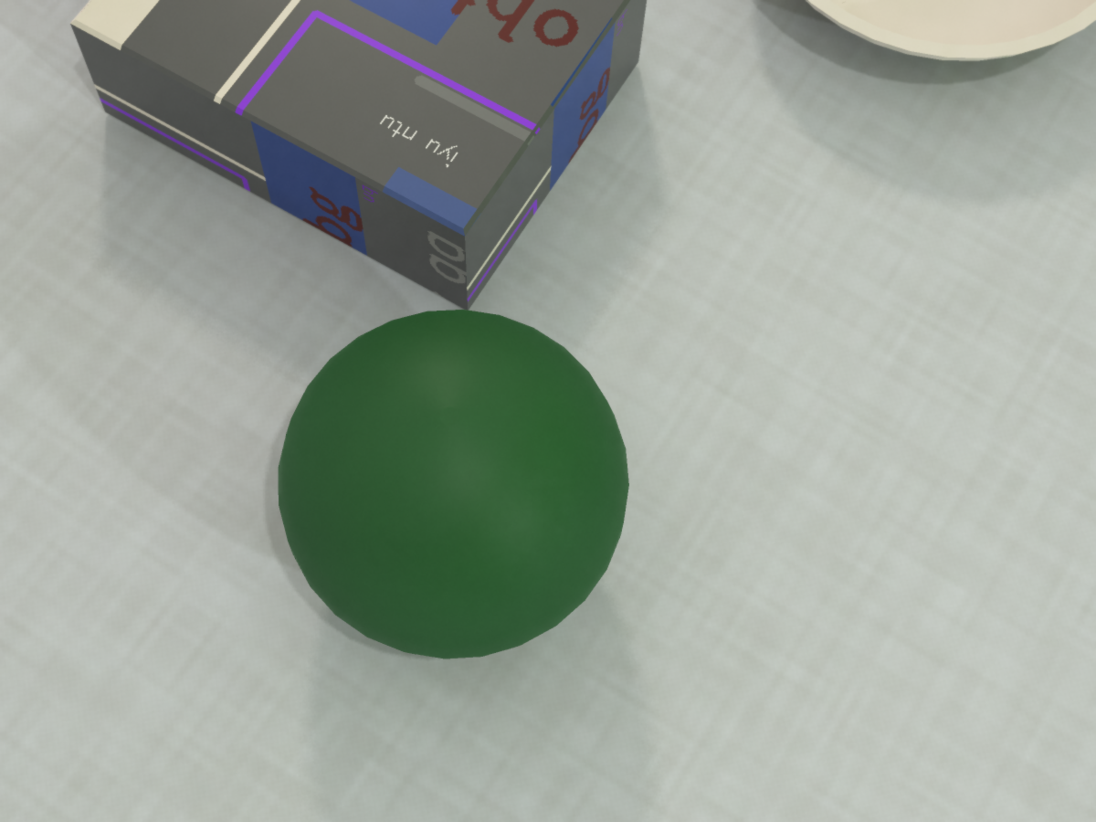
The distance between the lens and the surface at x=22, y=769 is 27.7 centimeters.
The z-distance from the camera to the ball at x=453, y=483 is 24.1 centimeters.
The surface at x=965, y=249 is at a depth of 32.1 centimeters.
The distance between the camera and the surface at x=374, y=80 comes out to 29.6 centimeters.
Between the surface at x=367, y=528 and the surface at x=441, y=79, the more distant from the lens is the surface at x=441, y=79.
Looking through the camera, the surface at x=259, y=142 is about 29.9 centimeters away.
